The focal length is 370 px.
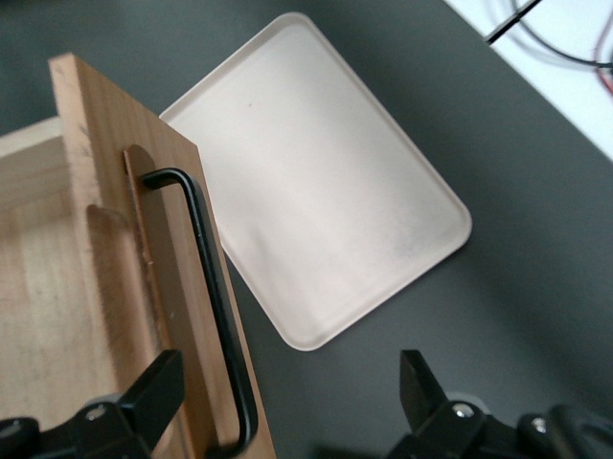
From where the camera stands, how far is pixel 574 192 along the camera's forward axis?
412 millimetres

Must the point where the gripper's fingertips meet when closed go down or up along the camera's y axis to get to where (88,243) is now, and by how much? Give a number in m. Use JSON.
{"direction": "up", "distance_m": 0.047}

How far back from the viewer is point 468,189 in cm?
43.4

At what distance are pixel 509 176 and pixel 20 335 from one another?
1.613ft

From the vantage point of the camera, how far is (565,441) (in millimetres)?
83

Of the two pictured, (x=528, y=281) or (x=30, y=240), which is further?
(x=528, y=281)

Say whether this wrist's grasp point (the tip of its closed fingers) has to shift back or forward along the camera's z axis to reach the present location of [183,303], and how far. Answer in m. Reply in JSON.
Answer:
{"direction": "forward", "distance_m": 0.041}

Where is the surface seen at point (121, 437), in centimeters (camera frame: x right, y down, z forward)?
(-4.5, 5.0, 8.7)

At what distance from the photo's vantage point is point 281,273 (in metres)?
0.47

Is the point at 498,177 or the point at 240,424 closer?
the point at 240,424

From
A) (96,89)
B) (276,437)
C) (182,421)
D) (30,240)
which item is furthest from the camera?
(276,437)

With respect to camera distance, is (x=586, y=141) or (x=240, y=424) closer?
(x=240, y=424)

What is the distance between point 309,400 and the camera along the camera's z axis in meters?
0.45

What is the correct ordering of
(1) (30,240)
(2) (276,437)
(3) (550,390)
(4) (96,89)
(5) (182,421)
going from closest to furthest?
1. (5) (182,421)
2. (4) (96,89)
3. (1) (30,240)
4. (3) (550,390)
5. (2) (276,437)

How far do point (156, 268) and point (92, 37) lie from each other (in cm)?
53.9

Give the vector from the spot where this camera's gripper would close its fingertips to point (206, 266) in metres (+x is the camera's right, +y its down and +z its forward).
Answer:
(-0.045, -0.034, 0.037)

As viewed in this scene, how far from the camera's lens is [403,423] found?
0.43 metres

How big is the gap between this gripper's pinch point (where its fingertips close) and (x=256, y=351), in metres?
0.34

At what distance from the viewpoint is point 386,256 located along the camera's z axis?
446 millimetres

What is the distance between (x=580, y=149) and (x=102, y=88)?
0.47 m

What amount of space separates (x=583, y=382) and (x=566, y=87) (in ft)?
1.09

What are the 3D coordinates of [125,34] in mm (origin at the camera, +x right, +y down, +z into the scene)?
(-272, -288, 538)

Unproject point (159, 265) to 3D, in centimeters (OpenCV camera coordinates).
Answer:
(-7.7, 1.8, 18.8)

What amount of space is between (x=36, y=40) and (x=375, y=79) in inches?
20.71

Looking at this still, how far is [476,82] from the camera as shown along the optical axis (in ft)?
1.44

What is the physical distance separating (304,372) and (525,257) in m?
0.29

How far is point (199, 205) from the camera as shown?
0.20 meters
